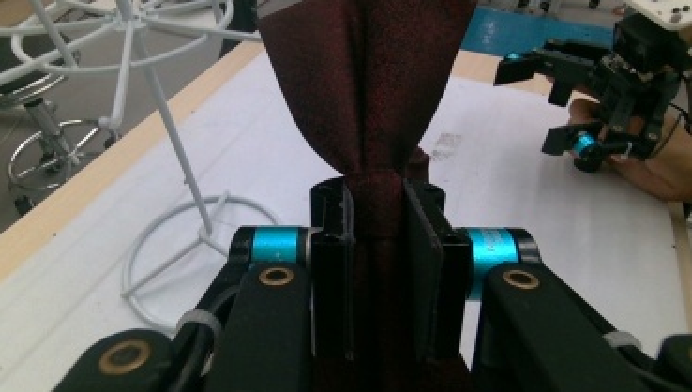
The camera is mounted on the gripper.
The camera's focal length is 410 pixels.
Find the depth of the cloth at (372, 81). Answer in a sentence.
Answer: The estimated depth of the cloth at (372, 81) from the camera is 8.9 cm.
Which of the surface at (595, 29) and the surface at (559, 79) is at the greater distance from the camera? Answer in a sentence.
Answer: Of the surface at (595, 29) and the surface at (559, 79), the more distant from the viewpoint is the surface at (595, 29).
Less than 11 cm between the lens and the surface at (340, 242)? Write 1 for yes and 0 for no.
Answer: 1
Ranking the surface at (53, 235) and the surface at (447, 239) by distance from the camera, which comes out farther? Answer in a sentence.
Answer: Measured from the camera, the farther of the surface at (53, 235) and the surface at (447, 239) is the surface at (53, 235).
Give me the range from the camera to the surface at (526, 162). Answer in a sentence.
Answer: The camera sees the surface at (526, 162) at a depth of 42.3 cm.
